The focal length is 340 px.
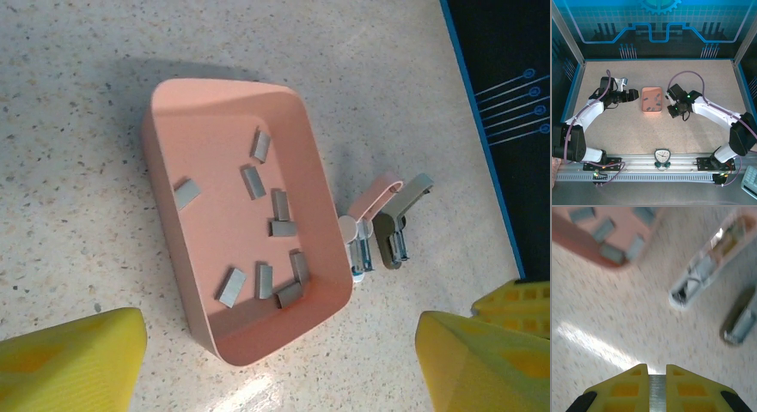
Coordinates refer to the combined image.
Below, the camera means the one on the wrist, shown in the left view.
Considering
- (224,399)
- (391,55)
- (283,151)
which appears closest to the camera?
(224,399)

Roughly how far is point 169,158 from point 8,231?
0.101 metres

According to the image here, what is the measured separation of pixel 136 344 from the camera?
3.51 inches

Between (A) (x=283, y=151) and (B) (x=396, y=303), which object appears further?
(B) (x=396, y=303)

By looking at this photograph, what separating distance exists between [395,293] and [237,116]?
261 mm

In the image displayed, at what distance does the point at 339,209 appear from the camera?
34.3 cm

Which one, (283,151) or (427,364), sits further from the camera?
(283,151)

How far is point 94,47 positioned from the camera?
21.9 centimetres

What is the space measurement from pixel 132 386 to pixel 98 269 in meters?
0.127

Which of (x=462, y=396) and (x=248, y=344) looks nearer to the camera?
(x=462, y=396)

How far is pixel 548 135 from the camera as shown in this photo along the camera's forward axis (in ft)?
2.055

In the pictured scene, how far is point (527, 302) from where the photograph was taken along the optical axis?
0.232 m

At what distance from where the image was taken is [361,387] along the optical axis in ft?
1.029

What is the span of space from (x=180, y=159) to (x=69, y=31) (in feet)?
0.343

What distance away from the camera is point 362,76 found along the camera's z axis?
424mm

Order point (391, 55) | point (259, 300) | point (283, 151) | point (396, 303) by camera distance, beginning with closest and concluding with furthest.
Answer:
1. point (259, 300)
2. point (283, 151)
3. point (396, 303)
4. point (391, 55)

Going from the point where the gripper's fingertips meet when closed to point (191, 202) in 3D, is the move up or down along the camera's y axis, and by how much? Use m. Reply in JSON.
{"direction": "up", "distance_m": 0.036}

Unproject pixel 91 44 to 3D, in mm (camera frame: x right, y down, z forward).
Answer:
(-122, -106, 218)

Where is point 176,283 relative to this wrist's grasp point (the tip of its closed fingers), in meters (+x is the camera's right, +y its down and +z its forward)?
(-0.068, 0.018, 0.131)

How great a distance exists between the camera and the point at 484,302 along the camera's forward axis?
9.96 inches

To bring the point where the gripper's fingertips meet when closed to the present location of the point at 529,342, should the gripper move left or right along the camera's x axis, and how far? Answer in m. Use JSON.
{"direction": "right", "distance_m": 0.053}

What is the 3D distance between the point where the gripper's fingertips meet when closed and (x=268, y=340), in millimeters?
144

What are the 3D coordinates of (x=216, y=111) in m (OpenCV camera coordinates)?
(-0.046, -0.073, 0.259)

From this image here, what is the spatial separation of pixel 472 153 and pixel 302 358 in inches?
20.71

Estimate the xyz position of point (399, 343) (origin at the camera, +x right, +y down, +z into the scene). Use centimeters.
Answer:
(13.6, 15.2, 36.4)

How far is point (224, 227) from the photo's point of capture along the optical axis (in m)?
0.252

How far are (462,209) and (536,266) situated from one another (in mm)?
294
